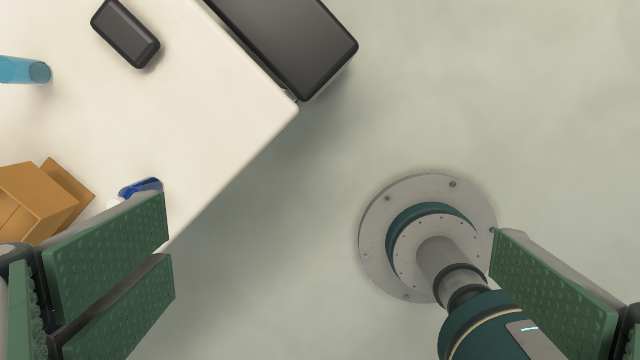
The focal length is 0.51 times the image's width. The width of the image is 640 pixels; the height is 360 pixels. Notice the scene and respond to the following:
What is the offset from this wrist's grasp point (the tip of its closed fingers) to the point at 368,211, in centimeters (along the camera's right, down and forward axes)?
(18.7, 8.9, 115.0)

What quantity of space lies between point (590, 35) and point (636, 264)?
0.966 metres

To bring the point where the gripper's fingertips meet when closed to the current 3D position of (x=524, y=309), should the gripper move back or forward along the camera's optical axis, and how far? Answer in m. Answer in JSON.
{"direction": "back", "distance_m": 0.030}

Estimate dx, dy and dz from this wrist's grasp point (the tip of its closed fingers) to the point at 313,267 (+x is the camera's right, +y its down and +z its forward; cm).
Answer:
(-3.3, 34.0, 126.4)

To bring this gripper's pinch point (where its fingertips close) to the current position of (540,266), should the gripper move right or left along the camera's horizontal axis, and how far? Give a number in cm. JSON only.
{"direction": "right", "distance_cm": 8.3}

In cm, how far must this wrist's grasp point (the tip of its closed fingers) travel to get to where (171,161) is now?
48.6

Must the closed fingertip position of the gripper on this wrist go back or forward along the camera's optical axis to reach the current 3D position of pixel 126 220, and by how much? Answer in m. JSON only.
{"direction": "back", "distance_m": 0.036}

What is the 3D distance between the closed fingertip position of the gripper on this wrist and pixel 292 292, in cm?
137.9

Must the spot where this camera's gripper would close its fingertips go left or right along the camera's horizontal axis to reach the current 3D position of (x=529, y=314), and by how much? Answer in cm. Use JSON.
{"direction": "right", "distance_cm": 8.2}

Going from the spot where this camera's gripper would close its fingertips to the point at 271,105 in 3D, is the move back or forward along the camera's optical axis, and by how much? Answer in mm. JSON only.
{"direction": "forward", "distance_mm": 379}

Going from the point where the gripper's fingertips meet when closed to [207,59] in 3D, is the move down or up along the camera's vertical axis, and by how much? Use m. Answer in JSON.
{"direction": "up", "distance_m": 0.228}

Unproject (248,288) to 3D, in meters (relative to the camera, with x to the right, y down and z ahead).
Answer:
(-0.313, 0.475, 1.467)

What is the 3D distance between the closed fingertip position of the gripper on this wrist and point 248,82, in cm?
43.5

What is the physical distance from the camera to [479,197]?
1.300m

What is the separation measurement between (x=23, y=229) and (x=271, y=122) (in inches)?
16.58

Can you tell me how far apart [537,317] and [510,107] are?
52.44 inches

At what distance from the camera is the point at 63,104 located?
55.7 cm

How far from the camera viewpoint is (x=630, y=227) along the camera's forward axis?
1.366 metres

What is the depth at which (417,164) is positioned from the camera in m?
1.320

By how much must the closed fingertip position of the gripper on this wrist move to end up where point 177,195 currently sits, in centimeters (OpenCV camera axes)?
(-25.6, -0.8, 41.9)
